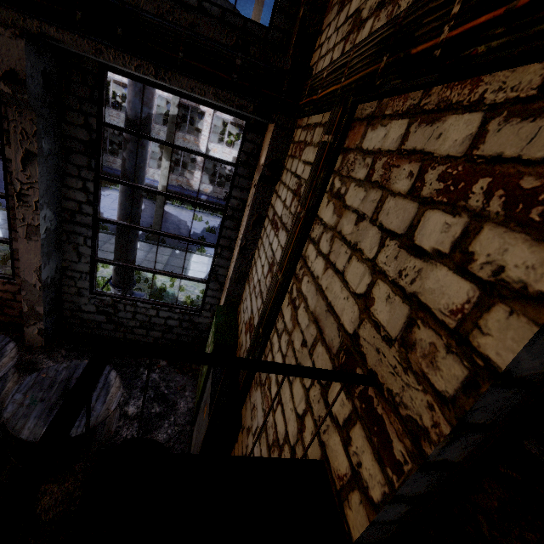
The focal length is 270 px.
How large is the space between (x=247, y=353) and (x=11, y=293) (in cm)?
654

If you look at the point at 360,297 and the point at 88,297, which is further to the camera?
the point at 88,297

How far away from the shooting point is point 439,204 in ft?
4.66

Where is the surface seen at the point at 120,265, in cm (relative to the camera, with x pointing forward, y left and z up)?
(683, 381, 16)

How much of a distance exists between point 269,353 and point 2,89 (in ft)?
18.9

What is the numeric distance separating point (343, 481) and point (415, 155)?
2.05 metres

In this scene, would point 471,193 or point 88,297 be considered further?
point 88,297

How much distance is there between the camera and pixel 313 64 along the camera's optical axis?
15.8ft

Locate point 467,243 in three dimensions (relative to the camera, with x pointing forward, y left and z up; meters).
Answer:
(1.22, -0.88, 0.13)

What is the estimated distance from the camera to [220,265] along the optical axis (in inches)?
282

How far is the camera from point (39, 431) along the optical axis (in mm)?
4000

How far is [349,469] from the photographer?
64.4 inches

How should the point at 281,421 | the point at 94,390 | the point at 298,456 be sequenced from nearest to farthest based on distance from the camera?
the point at 298,456 → the point at 281,421 → the point at 94,390

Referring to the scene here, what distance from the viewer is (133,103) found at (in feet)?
20.3

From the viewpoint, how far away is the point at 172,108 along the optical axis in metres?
12.7

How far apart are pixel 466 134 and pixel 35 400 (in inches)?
246

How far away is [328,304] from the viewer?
234cm

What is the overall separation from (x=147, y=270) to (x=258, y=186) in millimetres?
3666

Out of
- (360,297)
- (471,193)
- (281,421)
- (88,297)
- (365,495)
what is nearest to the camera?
(471,193)

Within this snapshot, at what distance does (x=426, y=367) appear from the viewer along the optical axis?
50.5 inches

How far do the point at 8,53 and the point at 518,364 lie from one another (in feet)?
22.3

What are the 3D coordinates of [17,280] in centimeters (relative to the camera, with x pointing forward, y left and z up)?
(662, 620, -20)

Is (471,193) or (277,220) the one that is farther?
(277,220)
